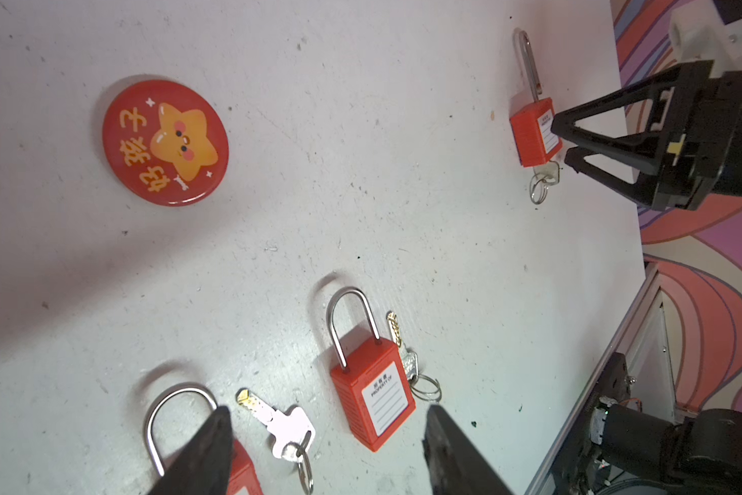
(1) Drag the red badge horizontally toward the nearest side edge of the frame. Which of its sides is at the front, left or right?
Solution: left
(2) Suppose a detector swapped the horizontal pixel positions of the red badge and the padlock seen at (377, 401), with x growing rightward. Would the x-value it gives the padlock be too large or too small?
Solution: too small
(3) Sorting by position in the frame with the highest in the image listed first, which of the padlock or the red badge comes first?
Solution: the red badge
